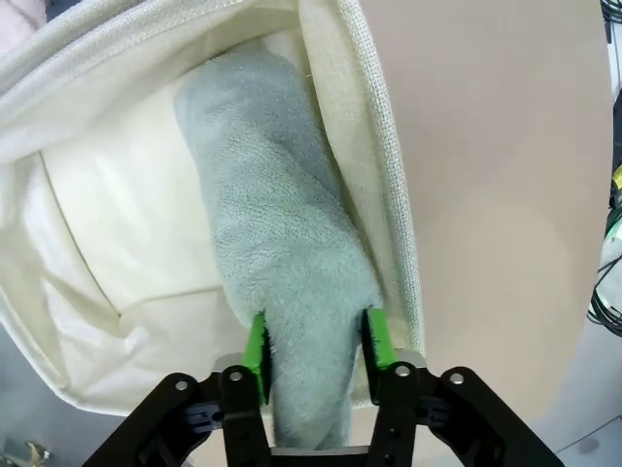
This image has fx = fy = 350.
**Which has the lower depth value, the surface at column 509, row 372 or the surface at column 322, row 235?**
The surface at column 322, row 235

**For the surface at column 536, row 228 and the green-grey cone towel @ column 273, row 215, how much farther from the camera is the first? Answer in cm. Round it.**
14 cm

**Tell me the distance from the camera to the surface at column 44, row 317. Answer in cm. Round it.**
23 cm

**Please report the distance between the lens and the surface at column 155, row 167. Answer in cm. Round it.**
25 cm

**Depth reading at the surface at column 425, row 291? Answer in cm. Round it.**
32 cm

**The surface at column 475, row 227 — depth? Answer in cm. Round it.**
29 cm

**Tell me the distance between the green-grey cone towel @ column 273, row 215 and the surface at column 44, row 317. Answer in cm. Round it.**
23 cm

